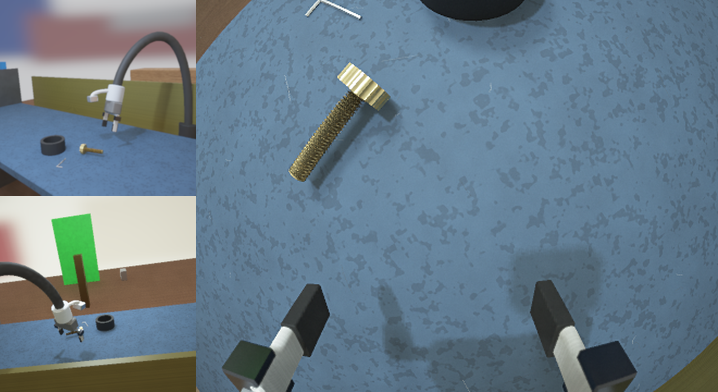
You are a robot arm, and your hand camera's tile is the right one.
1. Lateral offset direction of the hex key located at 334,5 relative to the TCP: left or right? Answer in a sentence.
The answer is left.
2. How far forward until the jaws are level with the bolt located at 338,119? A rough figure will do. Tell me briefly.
The bolt located at 338,119: 3 inches.
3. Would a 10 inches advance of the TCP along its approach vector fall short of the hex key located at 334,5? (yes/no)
No
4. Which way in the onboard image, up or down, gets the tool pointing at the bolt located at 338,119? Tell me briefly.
Up, in the image.
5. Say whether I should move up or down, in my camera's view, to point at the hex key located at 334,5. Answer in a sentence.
It's up.
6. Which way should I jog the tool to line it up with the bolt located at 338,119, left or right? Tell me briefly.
Hmm, left.
